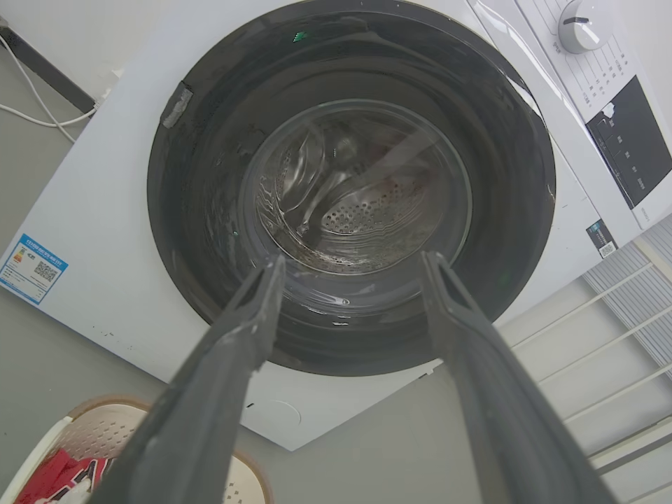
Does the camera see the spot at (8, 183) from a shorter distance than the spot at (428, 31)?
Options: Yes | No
No
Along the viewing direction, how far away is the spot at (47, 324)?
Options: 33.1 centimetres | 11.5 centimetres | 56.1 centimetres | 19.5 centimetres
56.1 centimetres
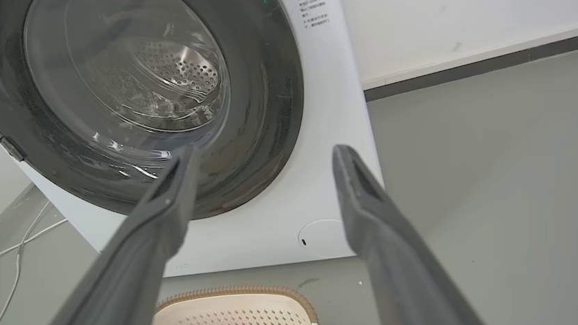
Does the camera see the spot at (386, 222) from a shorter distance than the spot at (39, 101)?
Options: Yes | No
Yes
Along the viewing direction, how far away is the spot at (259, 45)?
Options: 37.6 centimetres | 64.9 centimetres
37.6 centimetres
